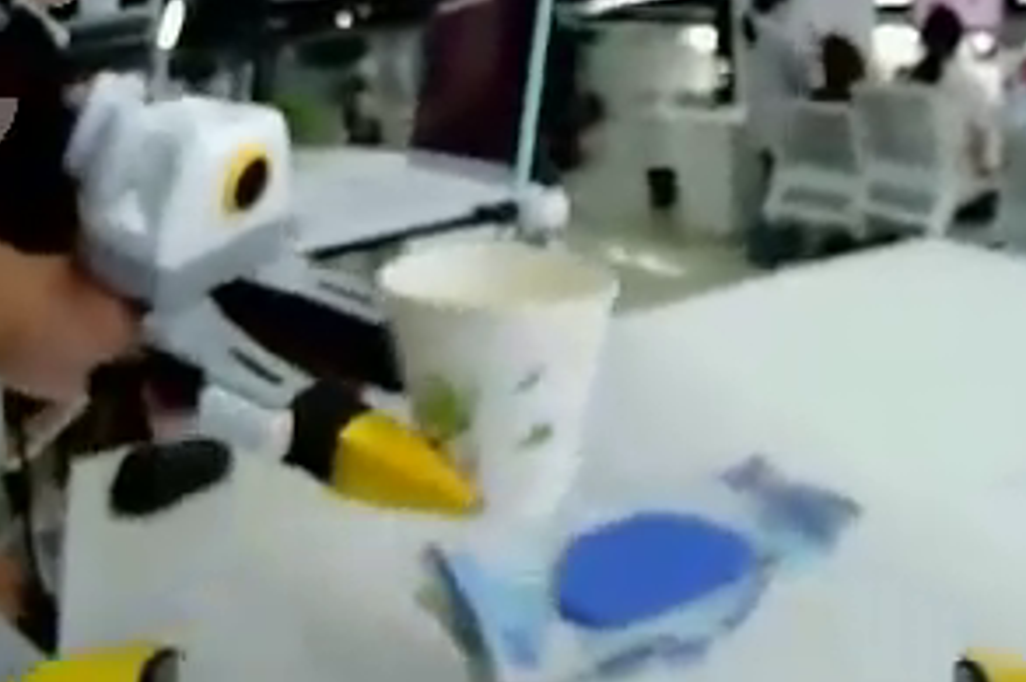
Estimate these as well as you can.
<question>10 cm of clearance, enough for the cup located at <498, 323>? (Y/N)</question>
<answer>Y</answer>
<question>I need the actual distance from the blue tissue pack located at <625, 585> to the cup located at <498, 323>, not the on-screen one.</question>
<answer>About 20.2 cm, straight-line.</answer>
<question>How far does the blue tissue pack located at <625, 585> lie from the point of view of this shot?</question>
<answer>Maybe 35.7 cm.</answer>
